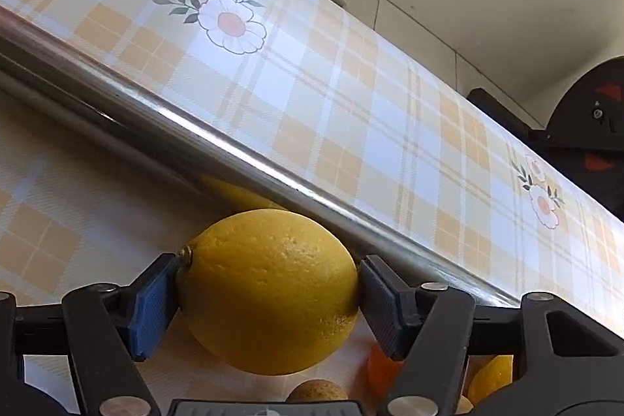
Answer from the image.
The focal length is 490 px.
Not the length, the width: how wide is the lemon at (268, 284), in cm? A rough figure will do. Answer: Approximately 5cm.
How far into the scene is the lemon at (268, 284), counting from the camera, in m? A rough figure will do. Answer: Depth: 0.13m.
